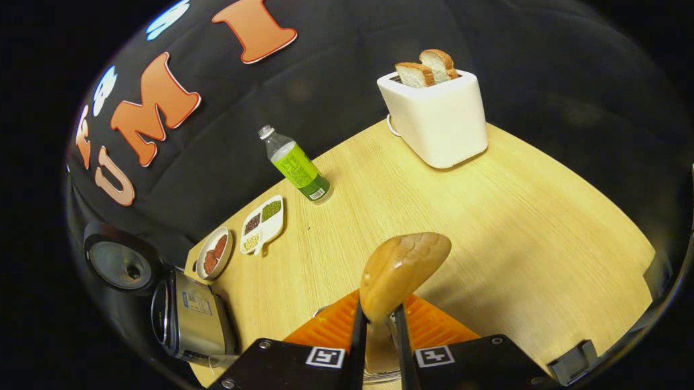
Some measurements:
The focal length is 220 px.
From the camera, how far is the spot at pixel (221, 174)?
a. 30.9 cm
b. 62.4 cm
b. 62.4 cm
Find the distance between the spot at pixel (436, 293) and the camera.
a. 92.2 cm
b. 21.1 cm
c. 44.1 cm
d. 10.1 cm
b. 21.1 cm
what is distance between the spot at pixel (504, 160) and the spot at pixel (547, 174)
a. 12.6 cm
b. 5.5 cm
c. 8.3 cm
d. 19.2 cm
c. 8.3 cm
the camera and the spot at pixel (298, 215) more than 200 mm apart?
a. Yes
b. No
a. Yes
